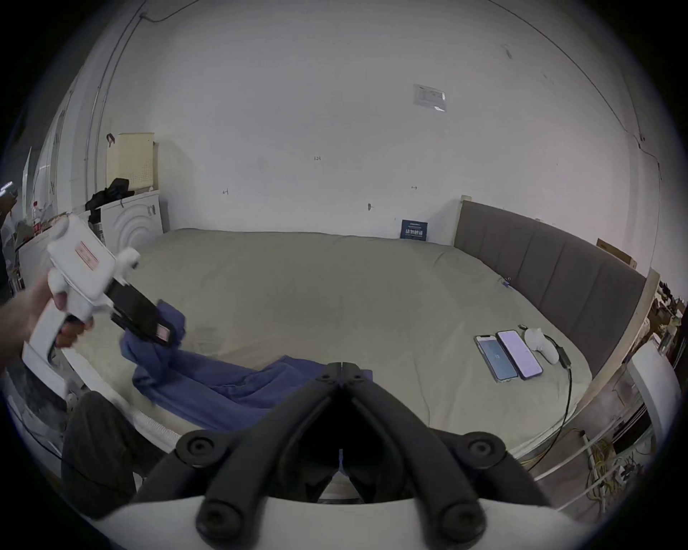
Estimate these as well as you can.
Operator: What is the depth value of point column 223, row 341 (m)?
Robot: 0.369 m
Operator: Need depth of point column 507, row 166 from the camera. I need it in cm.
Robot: 101.8 cm
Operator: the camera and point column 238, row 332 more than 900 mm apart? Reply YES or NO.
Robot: NO
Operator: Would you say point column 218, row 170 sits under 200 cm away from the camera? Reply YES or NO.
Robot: YES
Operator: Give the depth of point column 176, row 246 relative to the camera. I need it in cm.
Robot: 84.6 cm
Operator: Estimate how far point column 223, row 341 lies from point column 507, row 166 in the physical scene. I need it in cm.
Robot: 182.8 cm
